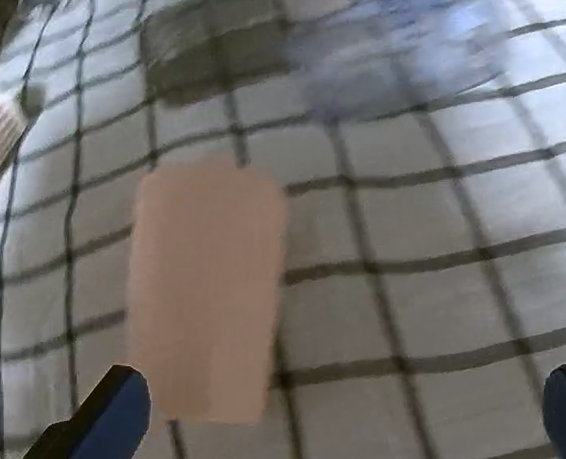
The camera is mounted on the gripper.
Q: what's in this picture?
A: a wrist camera view of a peachy-pink object lying on pale fabric with dark grid lines, with a see-through bluish item and a greyish one further back.
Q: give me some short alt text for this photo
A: a blurry close-up of a pinkish tapered object on a white checked cloth, with gripper tips at the edges.
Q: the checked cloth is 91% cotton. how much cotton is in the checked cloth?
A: it's 91% cotton.
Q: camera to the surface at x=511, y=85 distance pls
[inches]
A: 11.2 inches.
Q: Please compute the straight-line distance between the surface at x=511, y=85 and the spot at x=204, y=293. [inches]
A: 9.0 inches.
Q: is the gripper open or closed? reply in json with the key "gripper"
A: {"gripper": "open"}
